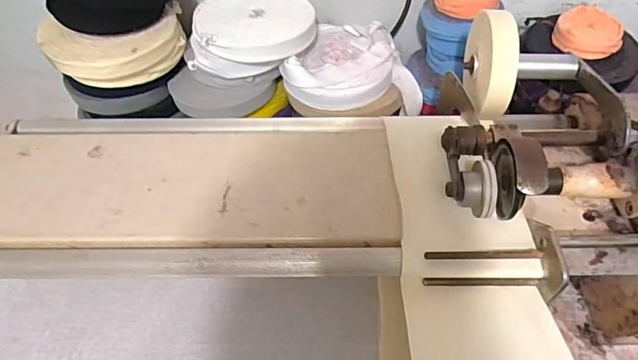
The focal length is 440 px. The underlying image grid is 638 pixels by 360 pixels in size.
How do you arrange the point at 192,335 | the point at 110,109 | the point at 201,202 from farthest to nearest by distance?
the point at 110,109, the point at 192,335, the point at 201,202

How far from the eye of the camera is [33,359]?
1.383 feet

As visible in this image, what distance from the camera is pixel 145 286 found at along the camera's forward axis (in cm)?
46.2

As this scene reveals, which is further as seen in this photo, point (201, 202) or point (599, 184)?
point (201, 202)

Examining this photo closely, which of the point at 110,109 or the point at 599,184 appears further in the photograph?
the point at 110,109

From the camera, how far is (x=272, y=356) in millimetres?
412

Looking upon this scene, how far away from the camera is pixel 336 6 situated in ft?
1.961

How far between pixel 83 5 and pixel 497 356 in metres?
0.538

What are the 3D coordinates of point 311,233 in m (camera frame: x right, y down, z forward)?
(-0.005, 0.045, 0.367)

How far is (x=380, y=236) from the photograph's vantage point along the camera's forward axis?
1.192ft

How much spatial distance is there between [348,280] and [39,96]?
2.131 ft

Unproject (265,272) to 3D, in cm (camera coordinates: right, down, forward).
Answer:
(-4.0, 7.2, 34.6)

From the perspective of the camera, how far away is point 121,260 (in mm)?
355

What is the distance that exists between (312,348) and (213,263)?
0.447 feet

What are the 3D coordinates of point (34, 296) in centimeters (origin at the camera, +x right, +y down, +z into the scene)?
(-28.3, 11.7, 46.4)

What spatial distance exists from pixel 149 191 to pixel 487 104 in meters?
0.313

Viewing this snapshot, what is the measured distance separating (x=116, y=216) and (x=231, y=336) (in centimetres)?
15.1

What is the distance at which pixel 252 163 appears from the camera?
16.34 inches

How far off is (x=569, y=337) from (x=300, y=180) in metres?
0.293

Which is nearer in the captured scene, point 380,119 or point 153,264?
point 153,264

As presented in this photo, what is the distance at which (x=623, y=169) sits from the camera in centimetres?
32.7

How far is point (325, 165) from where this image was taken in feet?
1.339

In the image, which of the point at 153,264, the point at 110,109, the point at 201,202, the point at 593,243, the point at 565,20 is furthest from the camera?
the point at 110,109
